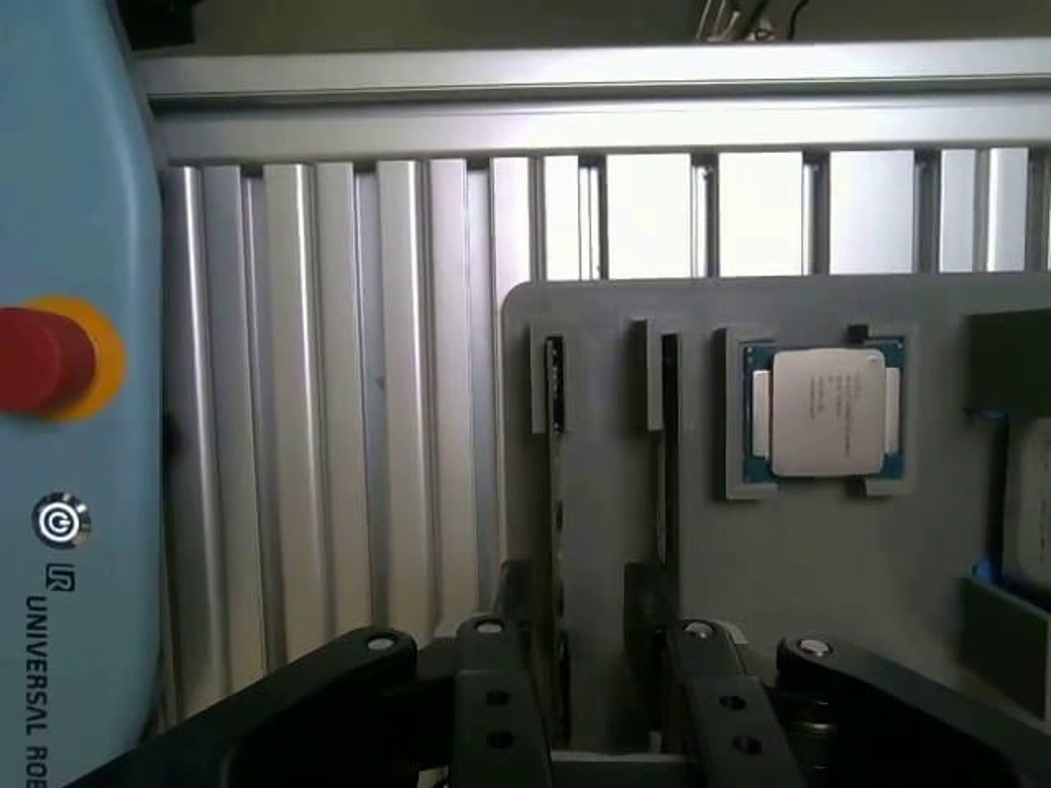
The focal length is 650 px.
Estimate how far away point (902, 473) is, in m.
0.215
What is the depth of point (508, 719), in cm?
8.0
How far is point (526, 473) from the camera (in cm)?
23.1
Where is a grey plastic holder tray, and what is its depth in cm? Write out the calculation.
Location: (818, 557)
Endpoints: (508, 518), (994, 507)
Span in the image = √((994 - 508)² + (518 - 507)²) = 486 px
Physical span ≈ 17.3 cm
Distance from the camera = focal length × physical span / span in the image = 650 × 17.3 / 486 = 23.1 cm
